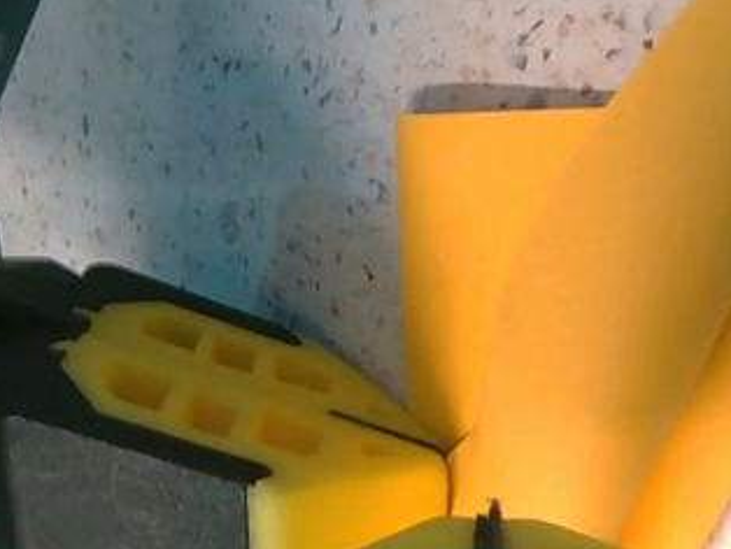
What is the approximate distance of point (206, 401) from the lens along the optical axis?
0.469 feet

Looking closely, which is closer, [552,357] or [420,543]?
[420,543]

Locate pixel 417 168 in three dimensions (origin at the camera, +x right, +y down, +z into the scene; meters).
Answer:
(0.009, -0.018, 0.152)

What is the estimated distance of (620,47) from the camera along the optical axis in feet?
0.407

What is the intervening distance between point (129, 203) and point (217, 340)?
7.9 centimetres

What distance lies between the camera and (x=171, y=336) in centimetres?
16.1

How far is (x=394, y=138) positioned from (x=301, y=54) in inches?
1.15

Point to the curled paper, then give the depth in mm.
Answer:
[659, 289], 109 mm

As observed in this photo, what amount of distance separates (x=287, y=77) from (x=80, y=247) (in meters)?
0.096

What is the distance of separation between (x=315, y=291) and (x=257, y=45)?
51 millimetres

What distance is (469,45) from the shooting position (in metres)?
0.144

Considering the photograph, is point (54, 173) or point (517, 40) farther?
point (54, 173)

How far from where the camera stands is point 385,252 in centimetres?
16.4

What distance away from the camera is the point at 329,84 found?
6.68 inches

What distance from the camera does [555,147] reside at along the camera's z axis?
0.130 metres

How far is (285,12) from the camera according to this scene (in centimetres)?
17.6

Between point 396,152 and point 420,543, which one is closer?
point 420,543

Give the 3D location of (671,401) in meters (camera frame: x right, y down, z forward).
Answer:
(0.040, 0.016, 0.115)
